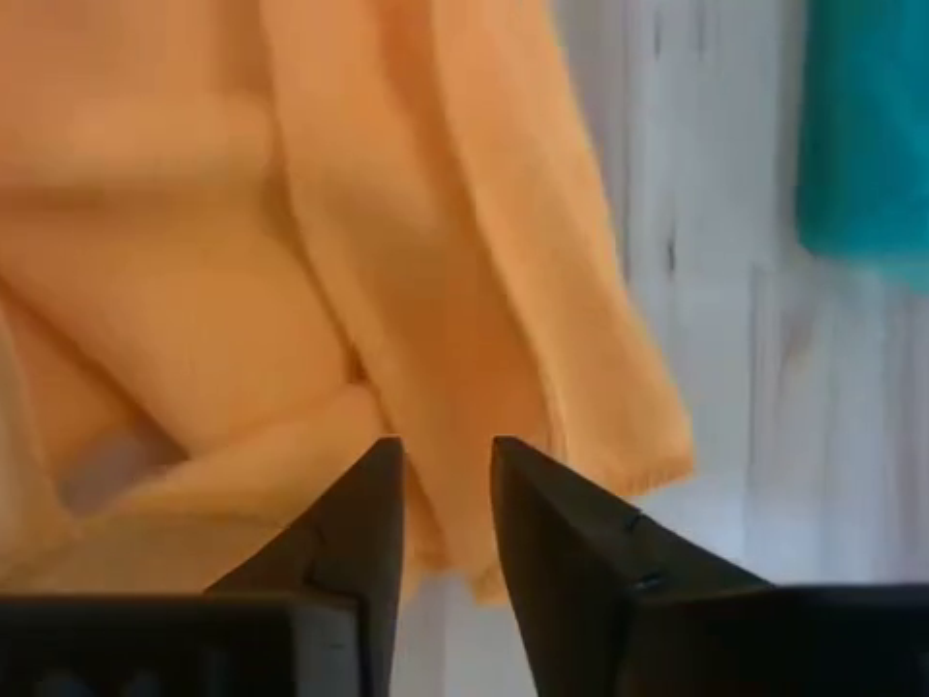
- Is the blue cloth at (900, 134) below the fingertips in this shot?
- No.
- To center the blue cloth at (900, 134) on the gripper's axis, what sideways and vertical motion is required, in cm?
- It's 18.6 centimeters to the right and 5.0 centimeters up.
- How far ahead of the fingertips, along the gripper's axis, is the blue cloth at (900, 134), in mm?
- 157 millimeters in the pointing direction.
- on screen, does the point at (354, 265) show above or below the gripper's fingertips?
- In the photo, the point at (354, 265) is above the gripper's fingertips.
